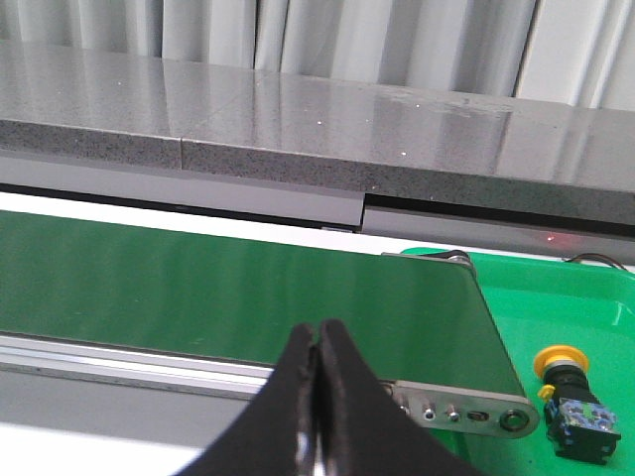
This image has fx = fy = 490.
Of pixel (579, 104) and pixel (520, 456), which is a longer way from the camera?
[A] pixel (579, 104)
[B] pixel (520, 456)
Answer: A
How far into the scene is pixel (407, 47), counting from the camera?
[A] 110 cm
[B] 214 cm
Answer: A
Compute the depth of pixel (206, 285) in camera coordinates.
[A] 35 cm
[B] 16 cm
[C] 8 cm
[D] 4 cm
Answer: A
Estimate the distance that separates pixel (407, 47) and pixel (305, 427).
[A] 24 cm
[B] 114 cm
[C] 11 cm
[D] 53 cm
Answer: B
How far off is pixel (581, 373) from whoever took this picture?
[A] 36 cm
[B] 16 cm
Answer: A
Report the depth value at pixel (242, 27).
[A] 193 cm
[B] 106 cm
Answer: B
